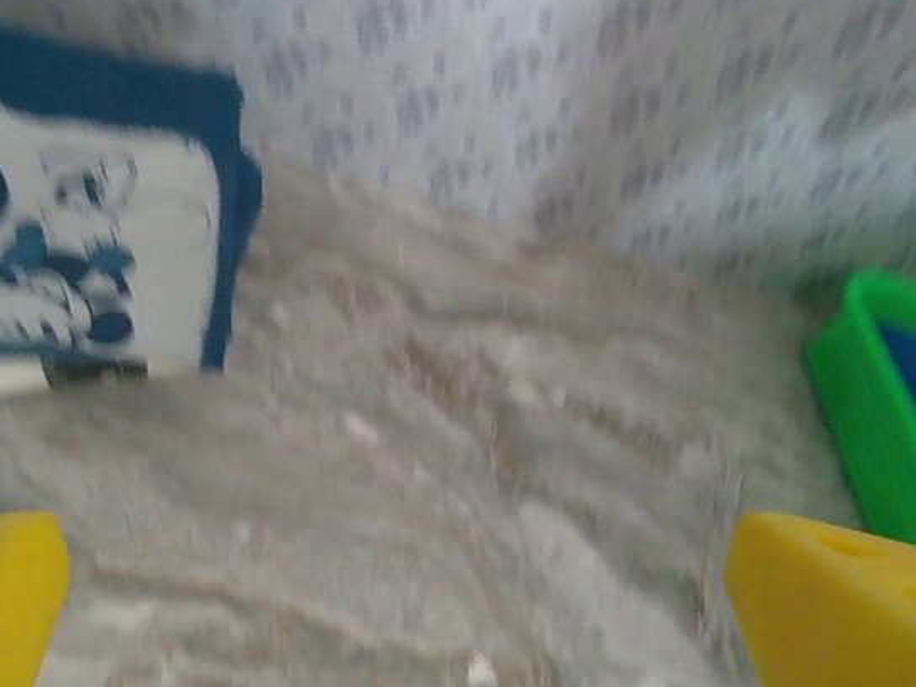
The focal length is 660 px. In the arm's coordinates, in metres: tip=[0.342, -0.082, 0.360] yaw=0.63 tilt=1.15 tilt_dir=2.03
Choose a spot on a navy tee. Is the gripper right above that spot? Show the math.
Navy tee: pixel (41, 233)
Going straight down, the gripper lands: below the image
Offset right in the image ≈ -0.121 m
Offset up in the image ≈ 0.217 m
Image right, in the arm's axes = (cos(yaw), sin(yaw)) = (cos(0.63), sin(0.63)) = (0.808, 0.589)
Image up, in the arm's axes = (-sin(yaw), cos(yaw)) = (-0.589, 0.808)
Move = offset right · image right + offset up · image up = -0.121 · (0.808, 0.589) + 0.217 · (-0.589, 0.808) = (-0.226, 0.104) m
Target = tip + move = (0.342, -0.082) + (-0.226, 0.104) = (0.116, 0.022) m
Distance to move = √((-0.226)² + 0.104²) = 0.249 m
Lined up (within 0.02 m)? 0.249 ≥ 0.02, so no
